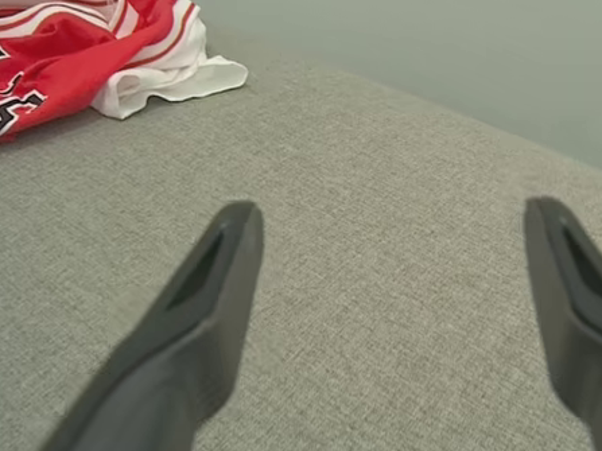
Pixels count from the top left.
Along the camera's viewing axis, the point at (x=345, y=11) is 0.810 m out.
Measured from the camera, the point at (x=28, y=423) is 0.242 m away.
From where the picture was taken, the point at (x=39, y=271) is about 0.298 m away.
Relative to the camera, the point at (x=516, y=300) sits at a depth of 0.278 m.
Depth-wise, of the point at (x=560, y=101) and the point at (x=189, y=326), the nearer is the point at (x=189, y=326).
Looking through the camera, the point at (x=15, y=214) is about 0.328 m away.
